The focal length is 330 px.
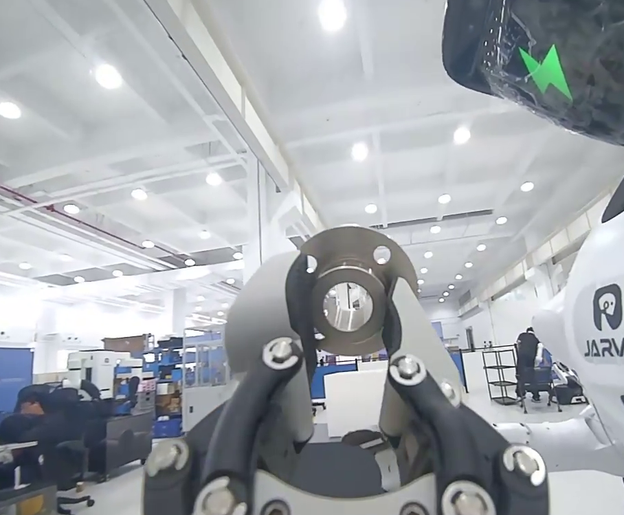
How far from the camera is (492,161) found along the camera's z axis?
8646 mm

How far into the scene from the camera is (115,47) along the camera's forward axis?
681.4 cm

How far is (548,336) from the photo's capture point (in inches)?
17.04

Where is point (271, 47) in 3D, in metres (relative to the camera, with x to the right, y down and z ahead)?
(-0.788, -4.136, 6.824)

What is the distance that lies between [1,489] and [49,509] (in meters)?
0.371

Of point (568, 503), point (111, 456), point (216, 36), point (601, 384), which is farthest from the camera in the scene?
point (216, 36)

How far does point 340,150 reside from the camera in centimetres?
878.7

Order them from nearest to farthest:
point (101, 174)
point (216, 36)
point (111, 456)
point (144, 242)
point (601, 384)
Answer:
point (601, 384)
point (111, 456)
point (216, 36)
point (101, 174)
point (144, 242)

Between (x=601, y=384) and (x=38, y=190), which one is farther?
(x=38, y=190)

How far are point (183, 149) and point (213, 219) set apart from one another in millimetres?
2406

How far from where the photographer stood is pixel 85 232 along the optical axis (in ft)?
36.145

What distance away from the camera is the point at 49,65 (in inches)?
289.93

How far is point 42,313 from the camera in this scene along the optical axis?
31.632 feet

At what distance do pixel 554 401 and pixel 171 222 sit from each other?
37.237 ft

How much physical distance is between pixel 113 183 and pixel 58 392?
8.296m

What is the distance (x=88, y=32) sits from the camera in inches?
259.23

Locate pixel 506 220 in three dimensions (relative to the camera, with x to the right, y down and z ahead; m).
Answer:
(6.243, -1.227, 10.152)

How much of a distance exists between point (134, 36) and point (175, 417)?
286.03 inches

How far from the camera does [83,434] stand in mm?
3244

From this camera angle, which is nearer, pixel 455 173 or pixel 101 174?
pixel 455 173

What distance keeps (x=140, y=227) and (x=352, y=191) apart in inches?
279.40

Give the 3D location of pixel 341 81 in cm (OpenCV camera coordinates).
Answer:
(63.6, -380.2, 736.6)

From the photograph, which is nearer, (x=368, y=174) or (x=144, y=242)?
(x=368, y=174)
